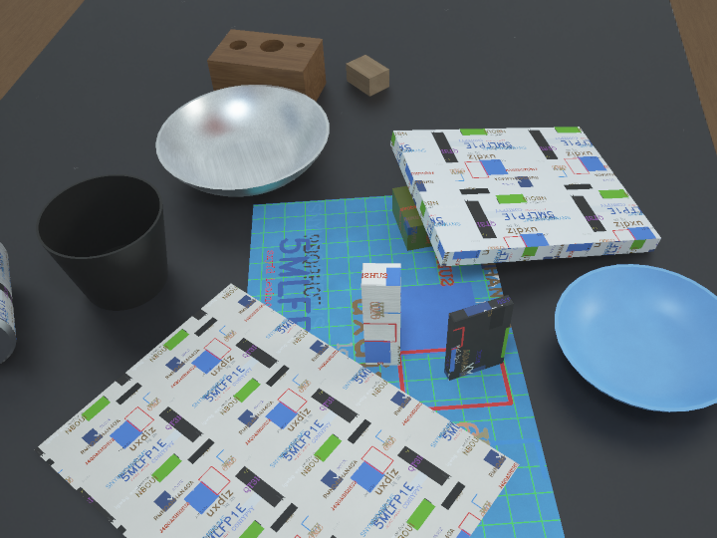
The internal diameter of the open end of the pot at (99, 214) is 101 millimetres.
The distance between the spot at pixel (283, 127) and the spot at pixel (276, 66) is 68 millimetres.
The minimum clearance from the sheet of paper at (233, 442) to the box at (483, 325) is 29 millimetres.
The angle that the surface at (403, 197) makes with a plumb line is 90°.
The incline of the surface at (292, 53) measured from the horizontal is 0°.
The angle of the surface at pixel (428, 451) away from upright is 90°.
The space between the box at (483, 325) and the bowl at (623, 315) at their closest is 39 millimetres.
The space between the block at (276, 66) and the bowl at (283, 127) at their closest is 13 millimetres.
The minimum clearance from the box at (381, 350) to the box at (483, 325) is 36 millimetres.
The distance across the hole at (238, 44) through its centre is 21 millimetres.
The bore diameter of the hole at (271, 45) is 27 millimetres.
